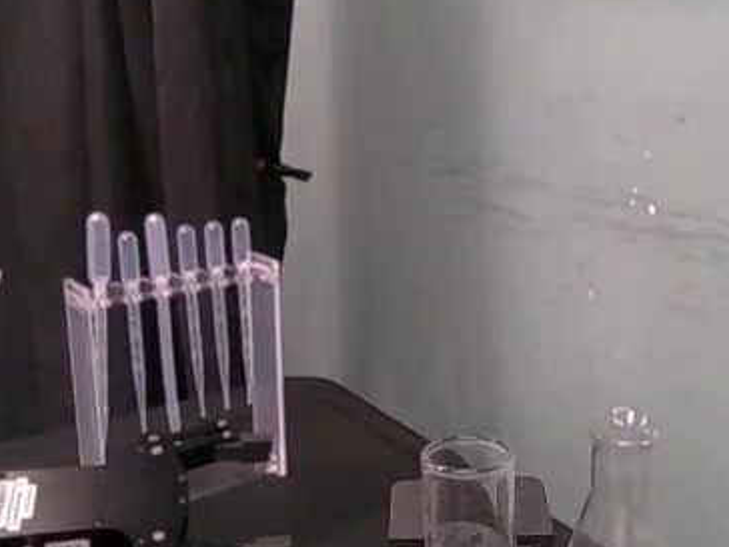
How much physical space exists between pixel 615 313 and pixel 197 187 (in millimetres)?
527

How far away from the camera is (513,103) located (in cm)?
97.9

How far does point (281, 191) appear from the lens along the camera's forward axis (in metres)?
1.336

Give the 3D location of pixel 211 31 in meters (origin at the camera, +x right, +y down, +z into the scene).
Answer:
(-0.186, -0.297, 0.962)

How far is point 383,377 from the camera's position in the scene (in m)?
1.363

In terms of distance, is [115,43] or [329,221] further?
[329,221]

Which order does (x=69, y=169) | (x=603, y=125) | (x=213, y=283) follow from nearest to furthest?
(x=213, y=283)
(x=603, y=125)
(x=69, y=169)

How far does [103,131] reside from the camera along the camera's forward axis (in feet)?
3.514

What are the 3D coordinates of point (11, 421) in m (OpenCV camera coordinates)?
(-0.542, 0.226, 1.264)

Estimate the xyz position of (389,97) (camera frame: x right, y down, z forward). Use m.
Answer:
(0.040, -0.276, 1.222)

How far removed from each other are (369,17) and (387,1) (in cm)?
5.5

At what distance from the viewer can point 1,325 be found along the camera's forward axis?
4.025ft

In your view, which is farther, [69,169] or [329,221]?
[329,221]

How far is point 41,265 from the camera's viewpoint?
47.22 inches

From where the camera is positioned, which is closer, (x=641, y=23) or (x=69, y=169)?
(x=641, y=23)

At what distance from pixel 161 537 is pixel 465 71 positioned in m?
0.791

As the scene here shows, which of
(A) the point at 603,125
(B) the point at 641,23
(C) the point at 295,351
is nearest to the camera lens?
(B) the point at 641,23

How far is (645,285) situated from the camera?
0.840m

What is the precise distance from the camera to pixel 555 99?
3.001ft

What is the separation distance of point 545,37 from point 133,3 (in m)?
0.520

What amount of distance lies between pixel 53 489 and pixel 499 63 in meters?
0.757

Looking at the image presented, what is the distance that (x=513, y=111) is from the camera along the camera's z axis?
98.1cm

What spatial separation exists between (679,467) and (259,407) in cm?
46.0
